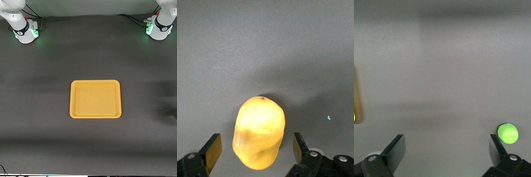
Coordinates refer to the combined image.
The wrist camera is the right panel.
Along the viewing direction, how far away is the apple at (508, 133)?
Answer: It's roughly 536 millimeters from the lens.
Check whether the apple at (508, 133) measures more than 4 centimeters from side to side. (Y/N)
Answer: Y
